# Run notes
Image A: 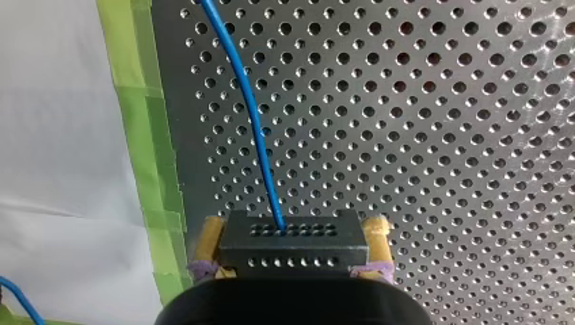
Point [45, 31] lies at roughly 312 millimetres from the camera.
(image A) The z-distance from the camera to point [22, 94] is 351 millimetres.
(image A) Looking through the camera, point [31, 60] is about 329 millimetres away.
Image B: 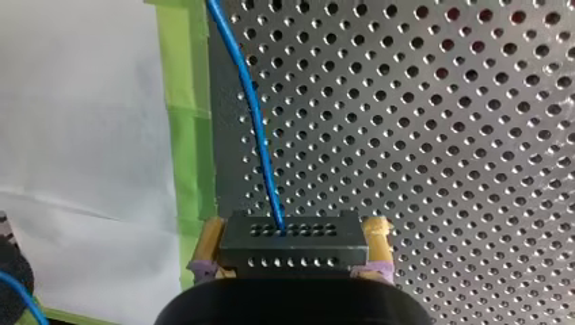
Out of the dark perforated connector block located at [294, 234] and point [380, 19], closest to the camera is the dark perforated connector block located at [294, 234].
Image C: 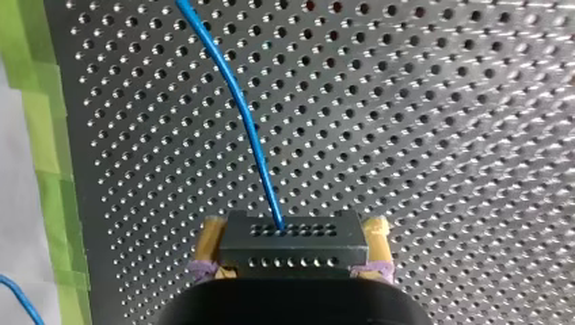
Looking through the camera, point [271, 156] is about 365 millimetres away.
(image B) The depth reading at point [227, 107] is 342 millimetres.
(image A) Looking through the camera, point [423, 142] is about 311 millimetres away.
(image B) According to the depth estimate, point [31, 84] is 384 millimetres from the camera.
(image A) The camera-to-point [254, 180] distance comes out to 357 millimetres.
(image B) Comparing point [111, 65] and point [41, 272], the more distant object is point [41, 272].
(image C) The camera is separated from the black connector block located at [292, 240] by 114 millimetres.
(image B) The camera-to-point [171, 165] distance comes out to 392 millimetres.
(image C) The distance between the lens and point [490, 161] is 343 millimetres.
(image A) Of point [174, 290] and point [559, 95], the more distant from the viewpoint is point [174, 290].
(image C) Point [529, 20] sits 291 millimetres from the camera.
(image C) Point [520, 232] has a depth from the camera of 370 millimetres.
